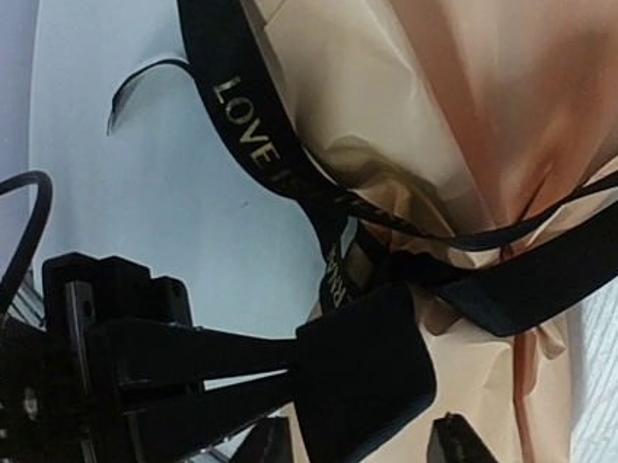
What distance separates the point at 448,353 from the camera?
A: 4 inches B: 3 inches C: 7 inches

C

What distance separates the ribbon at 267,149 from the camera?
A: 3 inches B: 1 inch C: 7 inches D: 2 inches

C

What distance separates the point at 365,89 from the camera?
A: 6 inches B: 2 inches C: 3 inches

A

